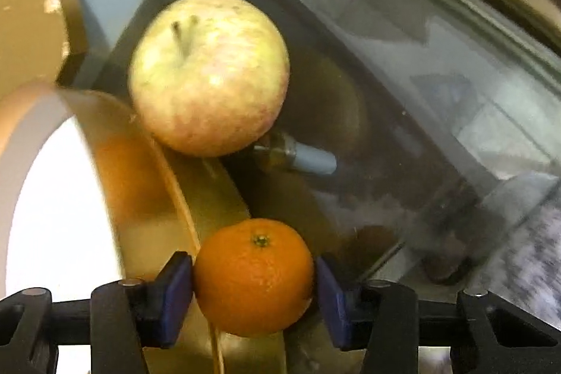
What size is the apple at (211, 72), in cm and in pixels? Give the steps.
Actual size ≈ 7.4 cm
Edge pixels: (173, 149), (246, 2)
Size in the image = √((246 − 173)² + (149 − 2)²) = 164 px
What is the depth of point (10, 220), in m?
0.408
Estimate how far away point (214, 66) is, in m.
0.180
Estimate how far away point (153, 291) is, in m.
0.106
